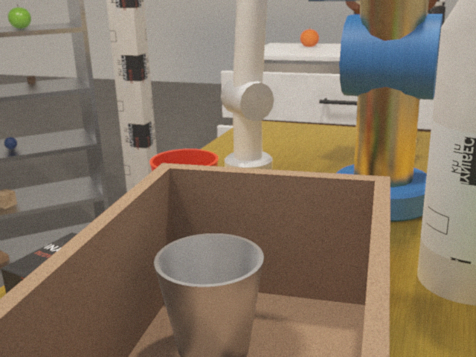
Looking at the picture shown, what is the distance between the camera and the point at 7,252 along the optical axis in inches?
79.40

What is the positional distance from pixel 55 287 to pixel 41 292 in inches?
0.54

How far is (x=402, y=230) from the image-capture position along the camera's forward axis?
24.48 inches

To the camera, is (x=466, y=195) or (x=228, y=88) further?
(x=228, y=88)

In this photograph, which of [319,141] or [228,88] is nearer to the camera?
[228,88]

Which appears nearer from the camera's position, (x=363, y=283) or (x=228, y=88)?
(x=363, y=283)

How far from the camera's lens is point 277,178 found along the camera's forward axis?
1.508ft

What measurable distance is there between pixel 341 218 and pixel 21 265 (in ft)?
0.980

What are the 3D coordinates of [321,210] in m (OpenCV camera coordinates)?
(0.070, 0.027, 0.460)

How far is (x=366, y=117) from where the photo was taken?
2.101 ft

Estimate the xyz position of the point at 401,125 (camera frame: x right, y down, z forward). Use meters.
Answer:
(0.188, -0.061, 0.627)

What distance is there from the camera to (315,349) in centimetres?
42.5

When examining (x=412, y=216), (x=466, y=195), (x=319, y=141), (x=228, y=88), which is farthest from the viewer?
(x=319, y=141)

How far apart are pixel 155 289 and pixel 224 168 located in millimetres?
120

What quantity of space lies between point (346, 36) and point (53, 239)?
1.761 metres

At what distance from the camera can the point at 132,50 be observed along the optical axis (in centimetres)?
188.8

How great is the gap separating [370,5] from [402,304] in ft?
1.031

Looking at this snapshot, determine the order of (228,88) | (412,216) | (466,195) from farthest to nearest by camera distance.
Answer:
(228,88)
(412,216)
(466,195)

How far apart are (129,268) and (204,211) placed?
0.098 metres

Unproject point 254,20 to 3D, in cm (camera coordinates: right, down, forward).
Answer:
(2.1, -20.3, 70.0)

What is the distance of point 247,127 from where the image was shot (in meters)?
0.744

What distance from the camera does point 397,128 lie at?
627 millimetres

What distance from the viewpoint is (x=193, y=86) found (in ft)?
16.561
